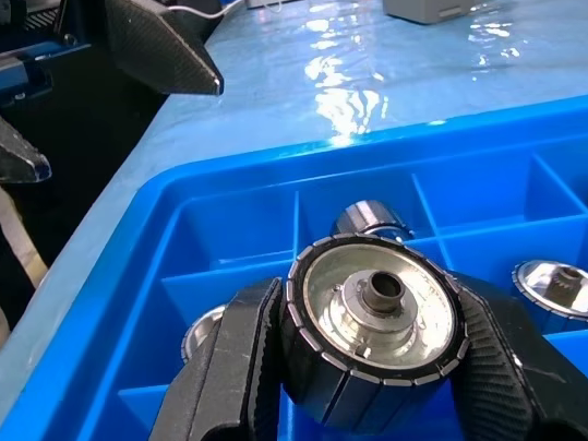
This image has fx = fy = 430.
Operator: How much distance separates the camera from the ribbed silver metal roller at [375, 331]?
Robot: Roughly 74 mm.
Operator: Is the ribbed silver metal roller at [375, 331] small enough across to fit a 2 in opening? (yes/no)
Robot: Yes.
